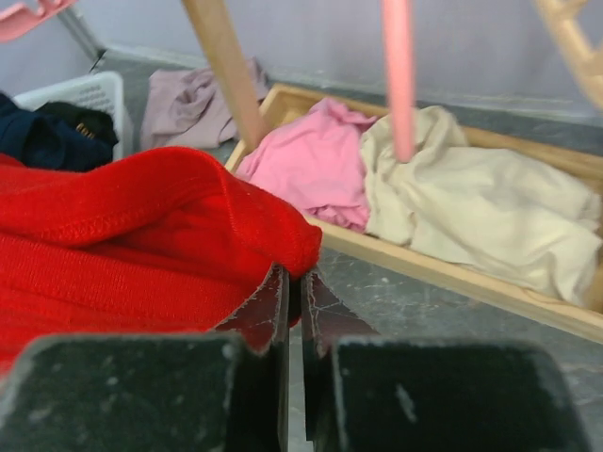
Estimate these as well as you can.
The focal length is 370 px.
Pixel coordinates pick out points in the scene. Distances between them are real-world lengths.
Input: Give me the direct distance from the point at (358, 240) to the point at (477, 122). Reply in plain English.
Output: That's roughly 0.312 m.
Input: Find the distance between the point at (545, 195) and the camera. Reply in plain English.
Output: About 0.485 m from the camera.
Input: Does the point at (400, 230) fall at a range of less than 0.7 m from the camera? Answer yes or no.
Output: Yes
Input: How far is it from the point at (546, 164) over to the point at (400, 230)? Reply in plain English.
Output: It comes to 0.236 m.
Input: From where this photo was taken, how far away is the point at (268, 318)? Reply in plain English.
Output: 0.086 m.
